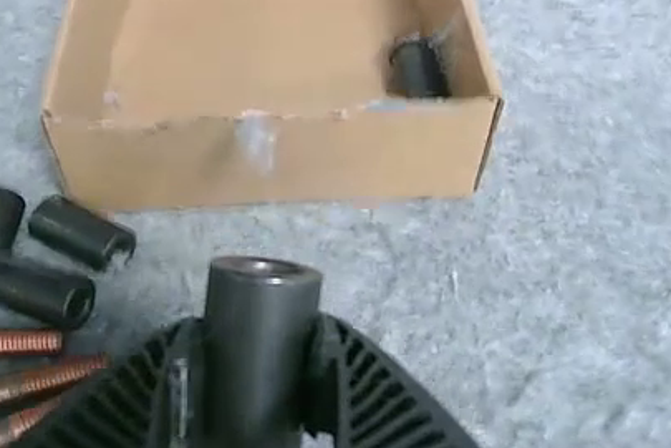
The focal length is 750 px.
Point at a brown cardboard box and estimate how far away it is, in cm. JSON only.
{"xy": [234, 20], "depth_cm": 35.3}
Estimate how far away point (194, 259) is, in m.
0.264
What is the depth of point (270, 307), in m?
0.116
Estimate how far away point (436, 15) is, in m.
0.314
